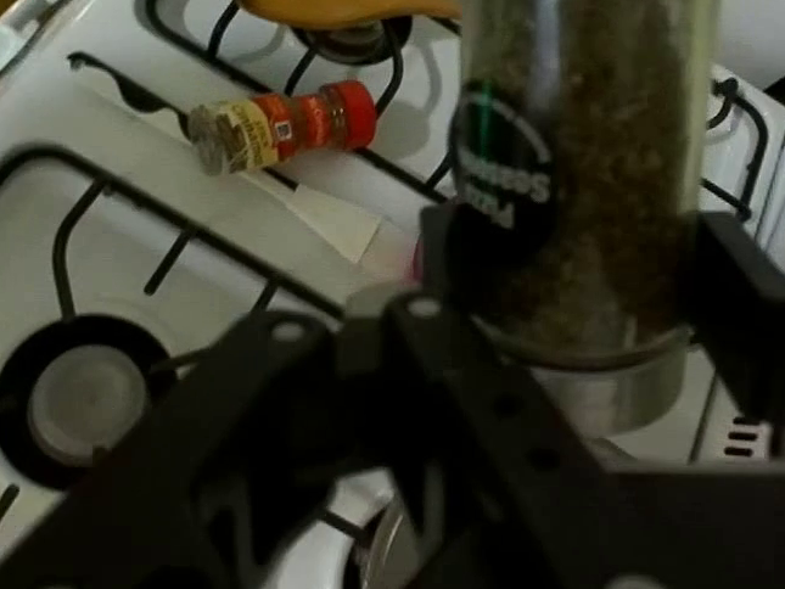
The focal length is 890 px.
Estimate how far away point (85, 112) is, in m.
0.555
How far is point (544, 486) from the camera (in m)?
0.084
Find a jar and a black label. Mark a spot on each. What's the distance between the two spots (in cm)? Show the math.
Jar: pixel (250, 133), depth ≈ 53.2 cm
Black label: pixel (504, 163), depth ≈ 14.0 cm
Difference across the image ≈ 11.2 cm
Depth difference = 53.2 - 14.0 = 39.2 cm
Total distance = sqrt(difference across the image^2 + depth difference^2) = sqrt(11.2^2 + 39.2^2) = 40.8 cm
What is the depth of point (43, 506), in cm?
47.9
